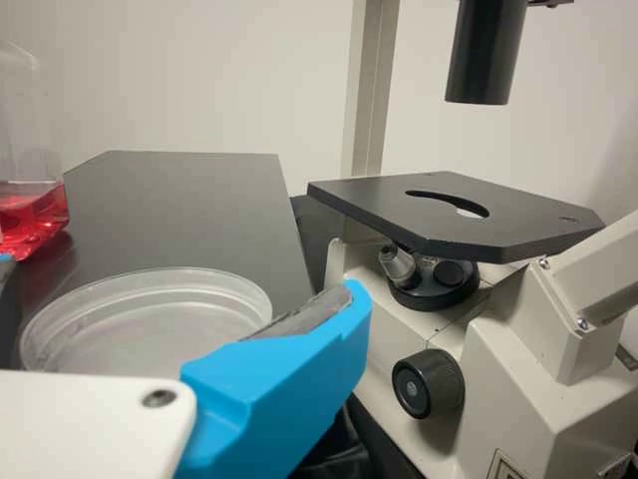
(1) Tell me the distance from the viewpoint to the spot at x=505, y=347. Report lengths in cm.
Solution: about 27.7cm
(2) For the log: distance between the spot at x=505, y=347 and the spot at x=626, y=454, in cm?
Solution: about 13.1cm
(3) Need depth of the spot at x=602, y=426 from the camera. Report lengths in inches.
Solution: about 10.7in
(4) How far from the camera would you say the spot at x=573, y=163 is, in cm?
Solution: about 54.0cm
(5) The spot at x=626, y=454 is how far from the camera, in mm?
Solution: about 307mm
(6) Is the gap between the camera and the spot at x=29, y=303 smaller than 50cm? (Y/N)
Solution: Y
